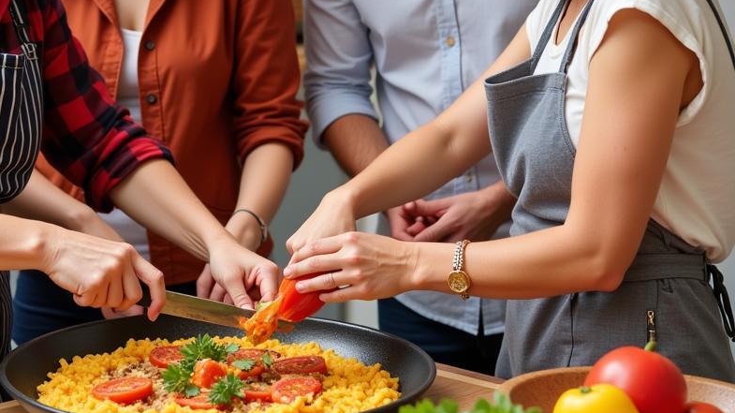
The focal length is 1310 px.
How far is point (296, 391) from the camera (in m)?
1.61
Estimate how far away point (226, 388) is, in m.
1.56
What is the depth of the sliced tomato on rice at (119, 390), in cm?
160.4
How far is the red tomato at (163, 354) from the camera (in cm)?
174.9
